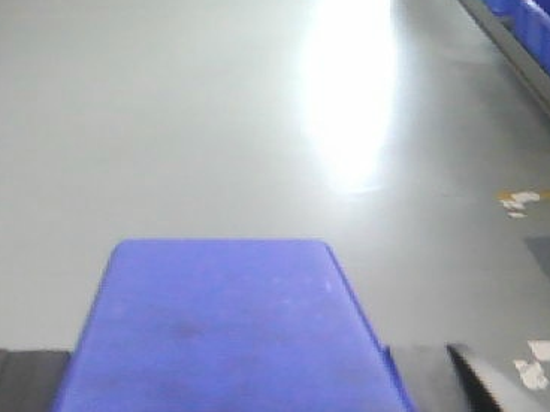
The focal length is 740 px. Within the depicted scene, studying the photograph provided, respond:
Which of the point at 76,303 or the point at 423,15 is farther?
the point at 423,15

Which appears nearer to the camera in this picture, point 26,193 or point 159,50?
point 26,193

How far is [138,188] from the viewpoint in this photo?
6.158 feet

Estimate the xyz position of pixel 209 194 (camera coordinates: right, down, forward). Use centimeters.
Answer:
(-16.5, -2.8, 185.5)

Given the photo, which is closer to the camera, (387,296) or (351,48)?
(387,296)

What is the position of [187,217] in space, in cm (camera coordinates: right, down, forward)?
(-21.2, 2.7, 177.8)

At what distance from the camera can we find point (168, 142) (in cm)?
205.8

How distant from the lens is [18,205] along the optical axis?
1.814m

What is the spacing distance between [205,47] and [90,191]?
0.920m

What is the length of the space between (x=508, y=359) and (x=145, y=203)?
0.904m

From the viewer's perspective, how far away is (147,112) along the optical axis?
2200 millimetres

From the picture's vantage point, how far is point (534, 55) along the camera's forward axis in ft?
6.804

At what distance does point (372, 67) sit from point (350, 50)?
158 mm

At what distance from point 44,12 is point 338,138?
144.2 centimetres

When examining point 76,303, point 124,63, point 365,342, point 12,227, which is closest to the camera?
point 365,342

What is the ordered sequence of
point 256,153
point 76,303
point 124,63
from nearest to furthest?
point 76,303
point 256,153
point 124,63

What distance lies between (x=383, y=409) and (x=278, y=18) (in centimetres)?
279.1

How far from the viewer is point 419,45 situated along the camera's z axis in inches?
101.71

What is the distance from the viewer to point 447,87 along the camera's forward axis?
2335mm

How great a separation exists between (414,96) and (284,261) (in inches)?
87.80

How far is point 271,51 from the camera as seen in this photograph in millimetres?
2551

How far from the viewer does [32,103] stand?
7.365 feet

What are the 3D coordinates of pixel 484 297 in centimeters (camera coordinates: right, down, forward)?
(42.6, 18.8, 155.1)
